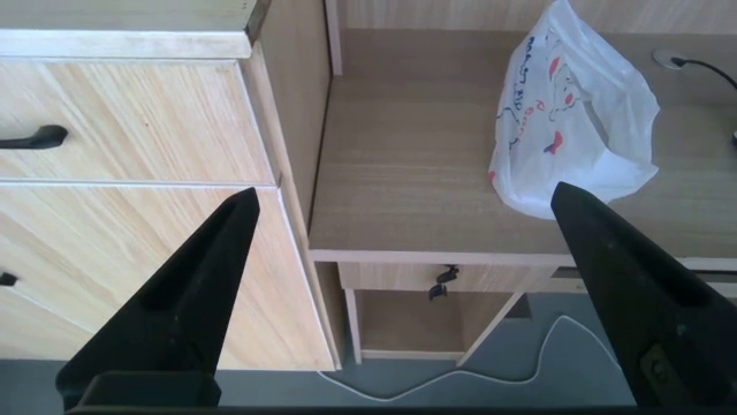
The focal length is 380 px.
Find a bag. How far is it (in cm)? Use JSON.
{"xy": [579, 108], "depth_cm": 38.6}
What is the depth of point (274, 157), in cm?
33.3
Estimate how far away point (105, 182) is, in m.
0.356
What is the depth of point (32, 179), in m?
0.352
